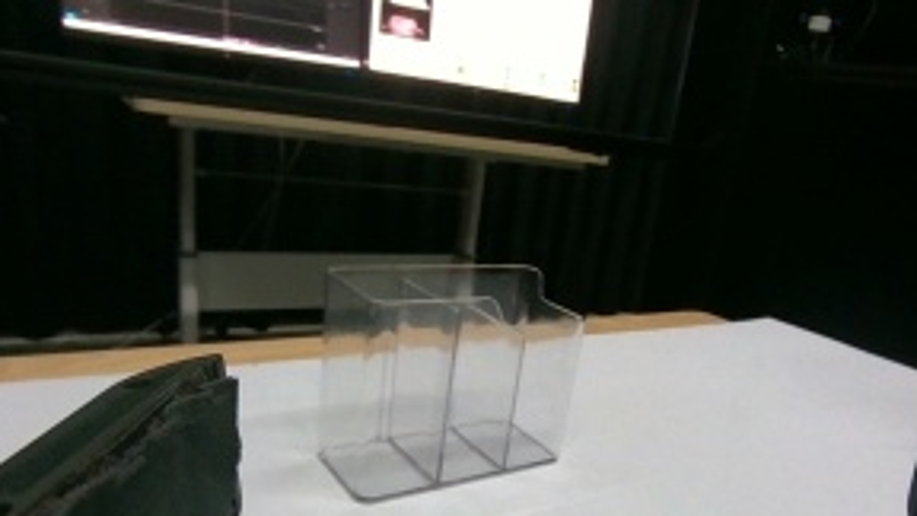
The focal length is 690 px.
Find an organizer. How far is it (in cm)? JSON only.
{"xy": [450, 374], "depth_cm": 32.2}
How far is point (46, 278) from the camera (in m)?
1.837
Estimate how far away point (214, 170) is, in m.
1.821
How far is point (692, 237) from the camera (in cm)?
168.8
